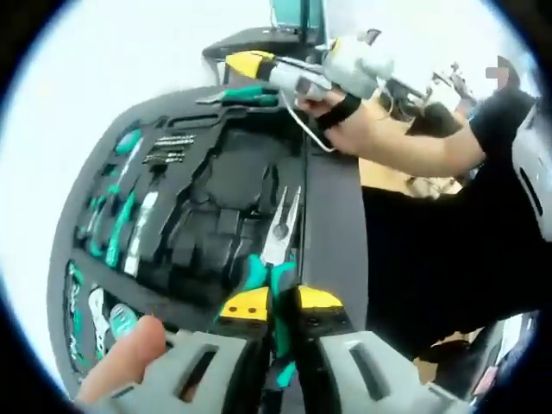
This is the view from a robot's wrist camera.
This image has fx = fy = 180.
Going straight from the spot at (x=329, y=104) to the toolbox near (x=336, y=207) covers 129 millimeters.
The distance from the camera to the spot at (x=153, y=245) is 160 millimeters.
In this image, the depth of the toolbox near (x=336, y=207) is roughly 218 millimeters.
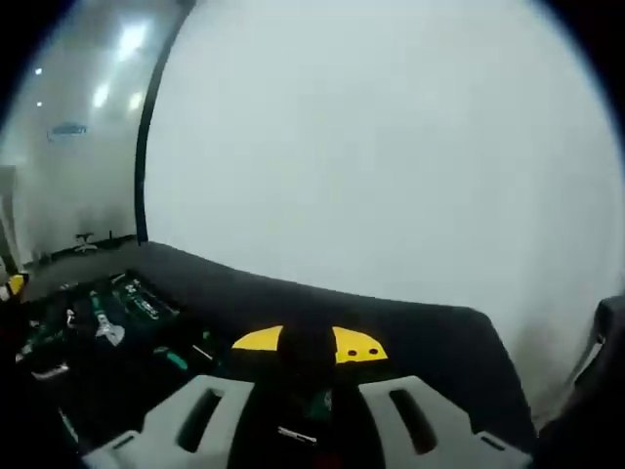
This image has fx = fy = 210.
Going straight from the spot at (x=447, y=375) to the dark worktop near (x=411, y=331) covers 107 millimeters.
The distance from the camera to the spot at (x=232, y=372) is 60 millimeters.
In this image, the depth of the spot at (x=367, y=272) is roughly 401 millimeters.
